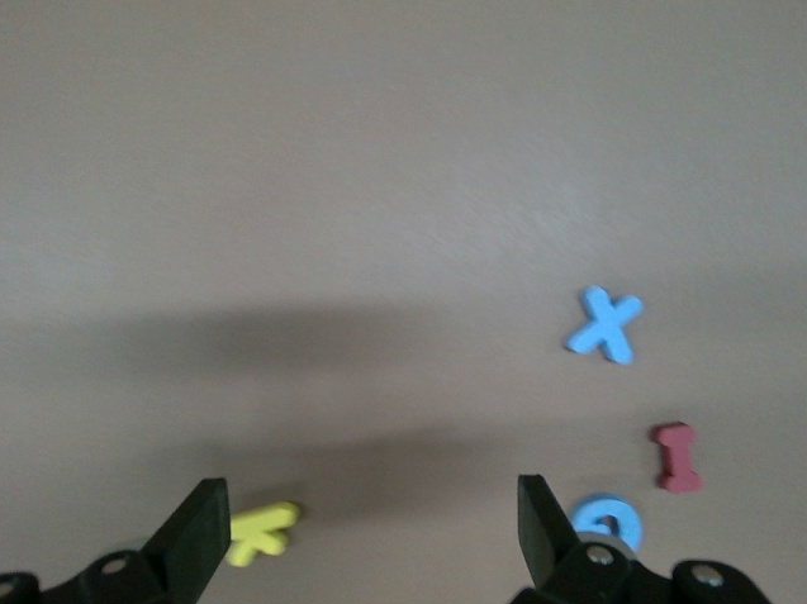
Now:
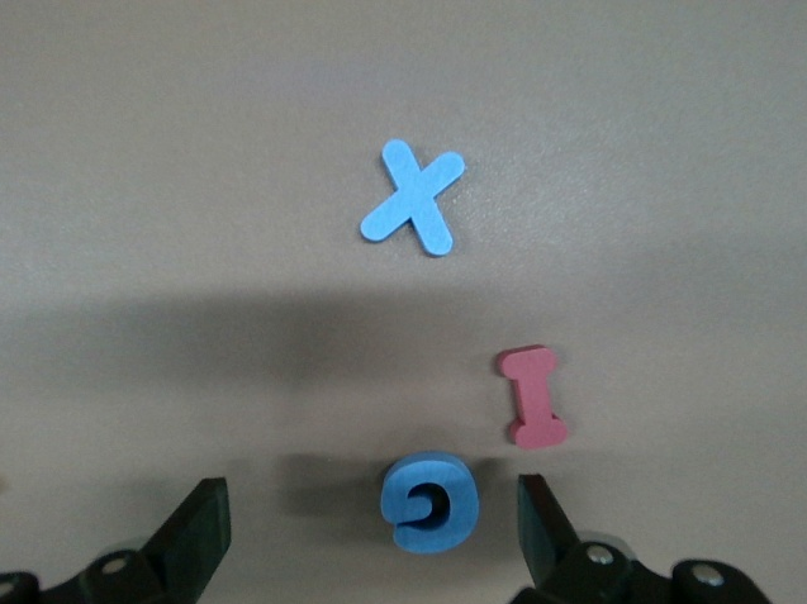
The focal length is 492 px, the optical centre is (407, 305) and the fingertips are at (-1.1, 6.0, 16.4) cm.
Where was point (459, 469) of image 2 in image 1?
[628, 505]
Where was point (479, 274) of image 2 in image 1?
[648, 376]
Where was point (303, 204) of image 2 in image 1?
[528, 325]
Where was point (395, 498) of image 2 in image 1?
[585, 524]
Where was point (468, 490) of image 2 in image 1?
[633, 520]
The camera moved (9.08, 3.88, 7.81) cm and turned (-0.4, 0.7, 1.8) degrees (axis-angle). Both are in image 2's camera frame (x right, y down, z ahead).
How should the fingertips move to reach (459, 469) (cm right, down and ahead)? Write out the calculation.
In image 1: (628, 505)
Lens distortion: small
Corrected for the turn = (628, 505) rotated by (0.4, -0.7, -1.8) degrees = (626, 493)
Shift in x = 626 − 459 = 167 px
Pixels from centre = 626 − 407 = 219 px
Depth = (focal length × move right − pixels from centre × move ahead) / shift = (492 × 9.08 − 219 × 7.81) / 167 = (4467.36 − 1710.39) / 167 = 2756.97 / 167 = 16.5 cm
Right of the camera = (x − centre x) × depth / focal length = (459 − 407) × 16.5 / 492 = 1.7 cm
Down from the camera = (y − centre y) × depth / focal length = (469 − 305) × 16.5 / 492 = 5.5 cm
From the fingertips = (right, down, depth) − fingertips = (1.7, 5.5, 16.5) − (-1.1, 6.0, 16.4) = (2.8, -0.5, 0.1) cm
Between the fingers? maybe
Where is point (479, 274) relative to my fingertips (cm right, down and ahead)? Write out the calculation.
In image 1: (648, 376)
Lens distortion: small
Corrected for the turn = (648, 376) rotated by (0.4, -0.7, -1.8) degrees = (642, 365)
Shift in x = 642 − 479 = 163 px
Pixels from centre = 642 − 407 = 235 px
Depth = (focal length × move right − pixels from centre × move ahead) / shift = (492 × 9.08 − 235 × 7.81) / 163 = (4467.36 − 1835.35) / 163 = 2632.01 / 163 = 16.1 cm
Right of the camera = (x − centre x) × depth / focal length = (479 − 407) × 16.1 / 492 = 2.4 cm
Down from the camera = (y − centre y) × depth / focal length = (274 − 305) × 16.1 / 492 = -1.0 cm
From the fingertips = (right, down, depth) − fingertips = (2.4, -1.0, 16.1) − (-1.1, 6.0, 16.4) = (3.5, -7.0, -0.3) cm
Between the fingers? no
